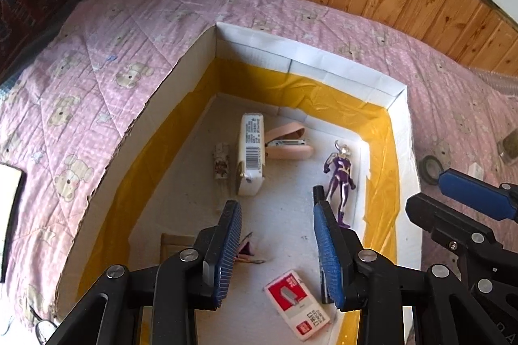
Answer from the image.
Input: Along its longest axis, how long is the white carton near (251, 154)? [millimetres] A rough figure will do. Answer in a sentence.
Output: I'd guess 87 mm.
Input: Depth check: which is nearer the camera, the open cardboard box near (307, 49) or the red staple box near (299, 304)? Answer in a sentence.
Output: The red staple box is closest.
Input: Can you estimate how wide the white carton near (251, 154) actually is? [millimetres] A rough figure will do. Tell me briefly.
Output: 26 mm wide.
Input: hey which is further back, the binder clip near (246, 250) or the pink stapler near (289, 144)
Answer in a sentence.
Output: The pink stapler is further away.
